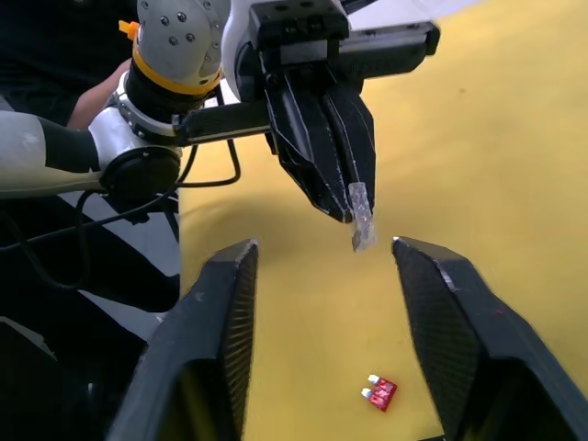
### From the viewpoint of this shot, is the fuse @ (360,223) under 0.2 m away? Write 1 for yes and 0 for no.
1

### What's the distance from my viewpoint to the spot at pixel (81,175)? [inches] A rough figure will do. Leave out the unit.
12

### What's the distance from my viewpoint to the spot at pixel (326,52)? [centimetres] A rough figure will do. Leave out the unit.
15

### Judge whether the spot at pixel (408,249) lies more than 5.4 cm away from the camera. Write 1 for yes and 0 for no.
1

